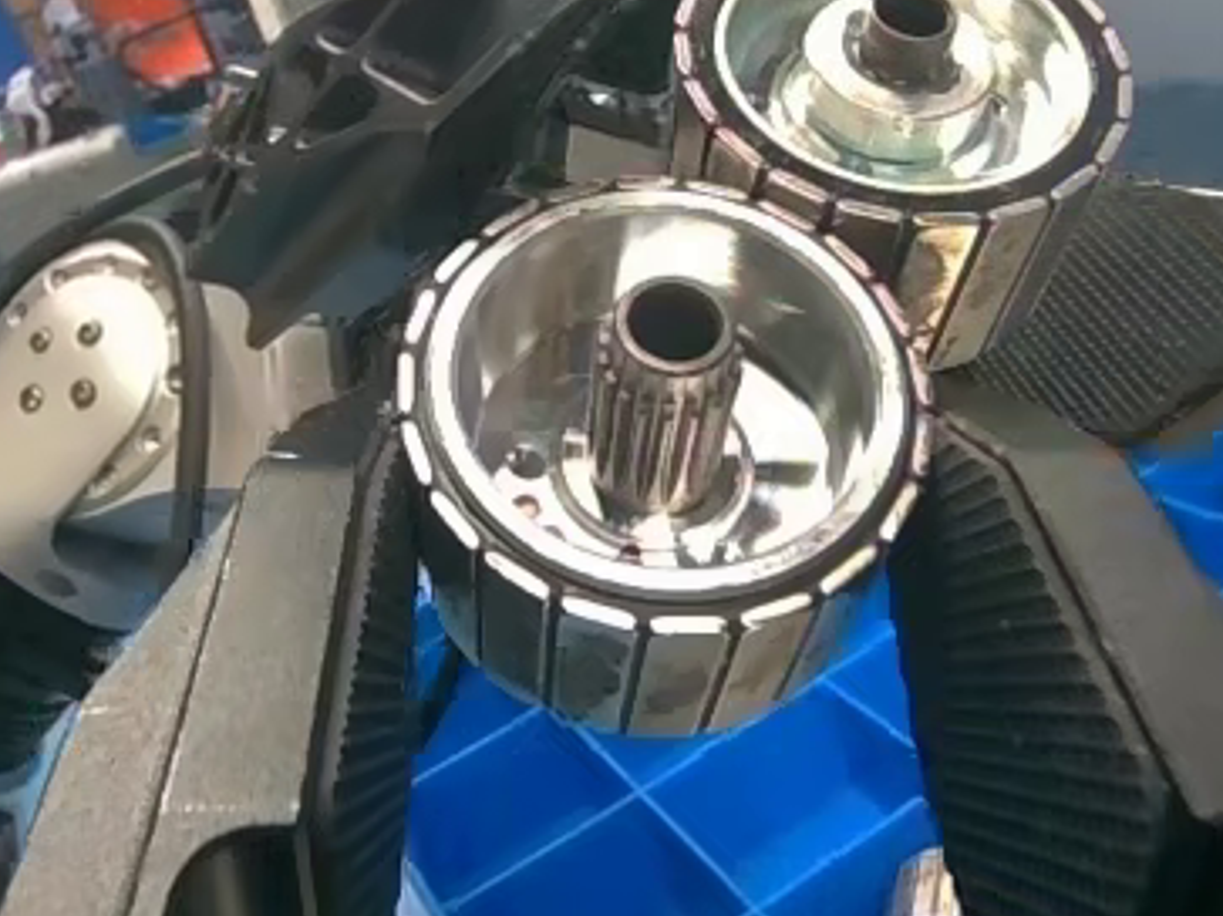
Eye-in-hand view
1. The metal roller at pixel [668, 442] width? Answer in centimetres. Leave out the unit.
3.2
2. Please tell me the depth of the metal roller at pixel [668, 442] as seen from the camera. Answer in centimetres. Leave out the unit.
8.1
